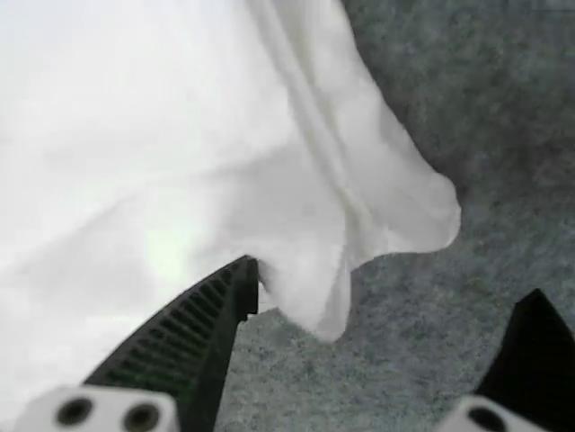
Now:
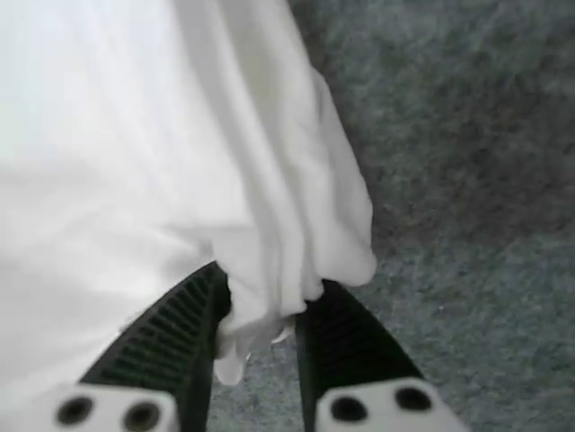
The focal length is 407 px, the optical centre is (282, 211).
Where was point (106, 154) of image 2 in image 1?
[179, 105]
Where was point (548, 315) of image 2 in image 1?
out of view
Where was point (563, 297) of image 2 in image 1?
out of view
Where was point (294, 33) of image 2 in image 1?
out of view
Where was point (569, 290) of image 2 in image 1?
out of view
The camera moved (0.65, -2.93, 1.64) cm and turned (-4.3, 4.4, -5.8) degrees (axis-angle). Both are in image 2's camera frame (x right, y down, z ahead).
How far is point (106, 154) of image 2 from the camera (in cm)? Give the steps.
Same point in image 1: (179, 105)
Lens distortion: small
Corrected for the turn = (179, 105) rotated by (4.3, -4.4, 5.8) degrees = (156, 57)
Disparity in y = 57 − 154 = -97 px
Pixels from centre = 57 − 211 = -154 px
Depth = (focal length × move down − pixels from centre × move ahead) ÷ disparity = (407 × (-2.93) − (-154) × 1.64) ÷ (-97) = (-1192.51 − (-252.56)) ÷ (-97) = -939.95 ÷ (-97) = 9.7 cm
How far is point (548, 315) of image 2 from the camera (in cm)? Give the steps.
Same point in image 1: out of view, so can't triangulate
Estimated depth ≈ 13.0 cm
